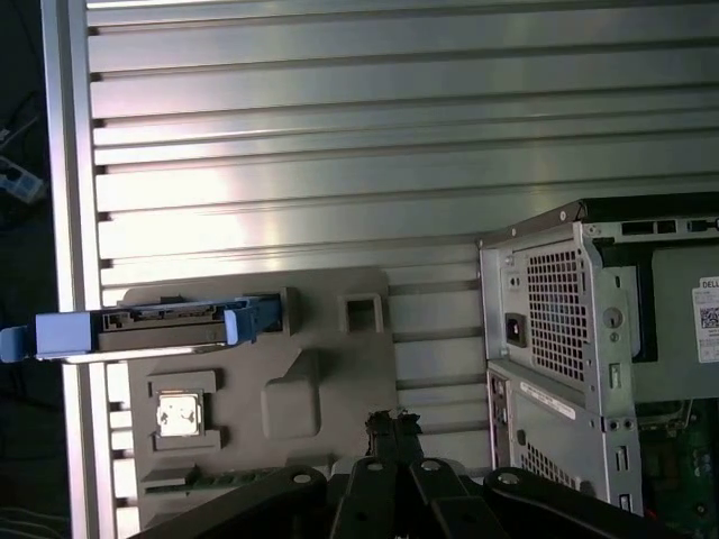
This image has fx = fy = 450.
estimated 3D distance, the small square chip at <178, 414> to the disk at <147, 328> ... 16 centimetres
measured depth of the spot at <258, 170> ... 37 centimetres
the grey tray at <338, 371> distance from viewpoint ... 37 centimetres
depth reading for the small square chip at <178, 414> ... 35 centimetres
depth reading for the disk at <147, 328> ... 22 centimetres
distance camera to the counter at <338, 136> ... 38 centimetres
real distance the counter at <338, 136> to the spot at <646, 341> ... 27 centimetres
